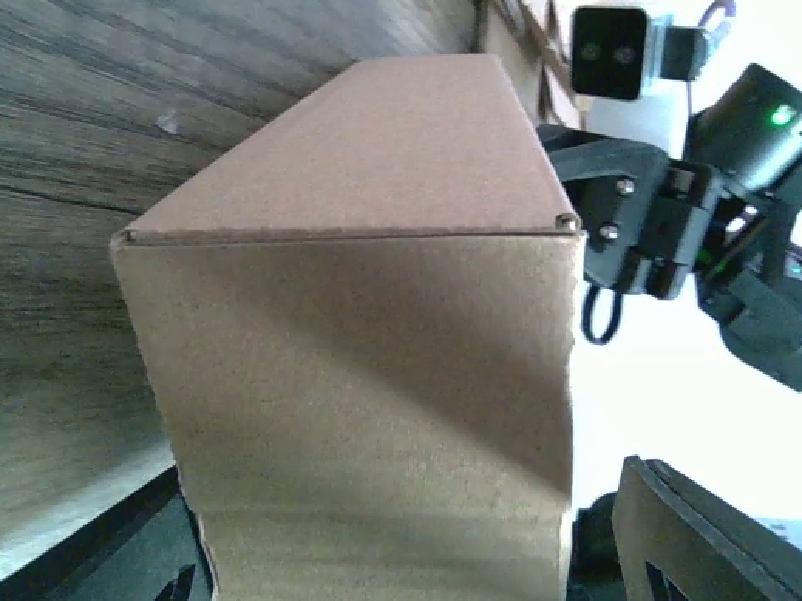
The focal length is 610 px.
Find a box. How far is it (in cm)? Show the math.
Location: (348, 294)
Endpoints: (141, 351), (570, 346)
Size in the image = sqrt((570 - 141)^2 + (351 - 346)^2) = 429 px
Real size: about 4.9 cm
Depth = focal length * real size / size in the image = 610 * 4.9 / 429 = 7.0 cm
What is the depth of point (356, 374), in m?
0.069
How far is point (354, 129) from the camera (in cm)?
10.9
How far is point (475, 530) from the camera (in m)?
0.078
